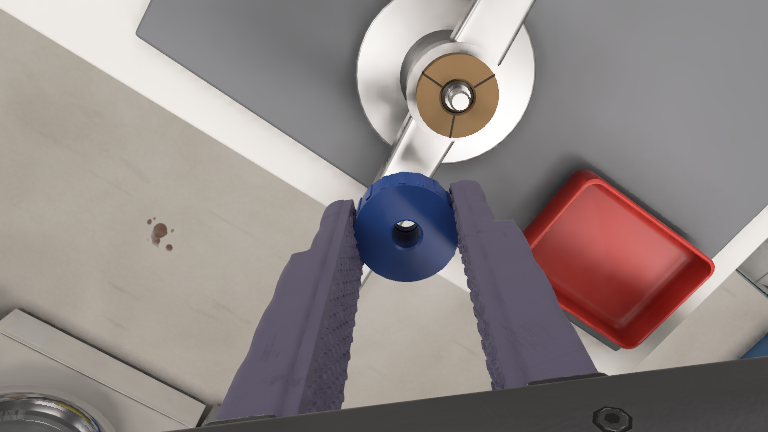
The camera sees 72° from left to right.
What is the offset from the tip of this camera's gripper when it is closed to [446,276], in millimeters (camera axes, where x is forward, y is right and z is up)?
(223, 42, -48)

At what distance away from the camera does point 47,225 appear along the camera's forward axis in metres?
1.422

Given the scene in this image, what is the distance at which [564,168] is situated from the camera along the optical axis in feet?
1.259

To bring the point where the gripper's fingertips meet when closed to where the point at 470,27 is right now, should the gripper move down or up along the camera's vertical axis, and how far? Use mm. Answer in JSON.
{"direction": "up", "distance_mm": 99}

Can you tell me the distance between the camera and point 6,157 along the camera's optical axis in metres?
1.357

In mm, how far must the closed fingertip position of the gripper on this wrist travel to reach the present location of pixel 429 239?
19

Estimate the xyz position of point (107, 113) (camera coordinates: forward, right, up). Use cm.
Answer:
(130.7, -68.0, 25.2)

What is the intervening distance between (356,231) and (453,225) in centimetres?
3.5

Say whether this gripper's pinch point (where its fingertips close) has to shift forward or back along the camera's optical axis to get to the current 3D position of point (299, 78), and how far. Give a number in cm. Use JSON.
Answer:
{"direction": "forward", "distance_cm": 15.9}

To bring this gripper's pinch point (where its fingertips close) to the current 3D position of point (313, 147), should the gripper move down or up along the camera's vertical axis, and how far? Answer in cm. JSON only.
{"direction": "up", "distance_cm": 5.1}

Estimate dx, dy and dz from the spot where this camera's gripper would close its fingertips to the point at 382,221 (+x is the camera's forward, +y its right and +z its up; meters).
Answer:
(-0.018, -0.009, -0.001)

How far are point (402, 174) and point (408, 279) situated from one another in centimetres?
3.9

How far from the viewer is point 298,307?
131 millimetres

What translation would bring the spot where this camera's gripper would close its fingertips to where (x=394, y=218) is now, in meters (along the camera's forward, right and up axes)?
(-0.019, -0.005, 0.000)

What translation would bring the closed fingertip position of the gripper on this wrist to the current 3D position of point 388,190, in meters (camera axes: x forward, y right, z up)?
(-0.022, -0.007, 0.010)

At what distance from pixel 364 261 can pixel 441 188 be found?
0.039 m

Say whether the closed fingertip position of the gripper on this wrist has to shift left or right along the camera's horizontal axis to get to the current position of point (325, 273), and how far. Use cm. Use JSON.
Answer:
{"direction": "left", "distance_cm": 2.5}

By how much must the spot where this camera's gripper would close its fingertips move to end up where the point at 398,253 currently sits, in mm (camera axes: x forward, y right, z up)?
(-14, -3, -13)

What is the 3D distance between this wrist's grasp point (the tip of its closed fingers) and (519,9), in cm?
13.9

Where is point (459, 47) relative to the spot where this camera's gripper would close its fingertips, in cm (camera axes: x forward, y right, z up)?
(6.7, 3.0, 8.8)
